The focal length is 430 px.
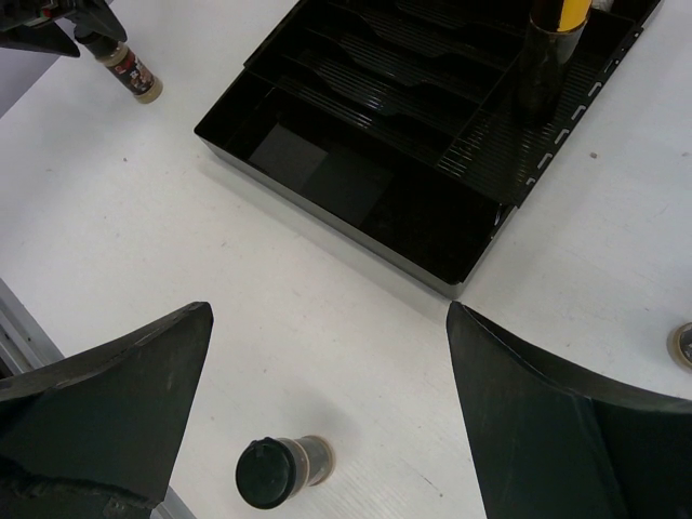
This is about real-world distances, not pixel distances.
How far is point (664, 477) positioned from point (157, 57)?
2.251 ft

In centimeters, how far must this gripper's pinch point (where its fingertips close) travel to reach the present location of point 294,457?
16.6

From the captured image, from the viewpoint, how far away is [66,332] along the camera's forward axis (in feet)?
1.533

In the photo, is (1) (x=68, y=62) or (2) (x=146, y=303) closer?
(2) (x=146, y=303)

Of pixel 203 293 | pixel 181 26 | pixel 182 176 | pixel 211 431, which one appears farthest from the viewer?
pixel 181 26

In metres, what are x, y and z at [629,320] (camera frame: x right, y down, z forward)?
(0.230, 0.044, 0.341)

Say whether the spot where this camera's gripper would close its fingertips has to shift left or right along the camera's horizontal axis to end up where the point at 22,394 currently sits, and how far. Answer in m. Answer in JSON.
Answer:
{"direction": "left", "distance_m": 0.047}

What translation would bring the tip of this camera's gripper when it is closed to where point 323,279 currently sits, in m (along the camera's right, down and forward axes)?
(-0.016, -0.003, 0.266)

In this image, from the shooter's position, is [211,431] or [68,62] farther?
[68,62]

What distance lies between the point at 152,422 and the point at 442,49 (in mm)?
458

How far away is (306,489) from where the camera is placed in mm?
357

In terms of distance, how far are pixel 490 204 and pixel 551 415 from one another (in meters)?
0.303

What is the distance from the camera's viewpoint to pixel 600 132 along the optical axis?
1.306ft

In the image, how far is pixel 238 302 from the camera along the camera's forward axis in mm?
429

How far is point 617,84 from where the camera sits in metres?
0.409

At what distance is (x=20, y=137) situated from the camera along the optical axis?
597 millimetres

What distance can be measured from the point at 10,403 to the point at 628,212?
0.433 m

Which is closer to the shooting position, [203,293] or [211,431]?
[211,431]

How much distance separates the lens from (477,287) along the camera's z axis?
14.90 inches

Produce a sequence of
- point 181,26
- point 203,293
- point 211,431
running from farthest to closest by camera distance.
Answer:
1. point 181,26
2. point 203,293
3. point 211,431

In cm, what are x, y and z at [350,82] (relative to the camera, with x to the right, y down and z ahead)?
(0.5, -20.1, 46.2)

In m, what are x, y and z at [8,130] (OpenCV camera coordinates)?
(-0.492, -0.198, 0.609)

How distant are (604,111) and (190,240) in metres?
0.442

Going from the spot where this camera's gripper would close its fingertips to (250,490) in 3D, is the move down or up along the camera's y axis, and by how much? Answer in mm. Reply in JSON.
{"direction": "down", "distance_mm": 126}

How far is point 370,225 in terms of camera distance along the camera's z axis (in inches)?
16.49

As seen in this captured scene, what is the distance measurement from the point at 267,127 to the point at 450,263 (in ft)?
0.871

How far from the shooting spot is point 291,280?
42.3 cm
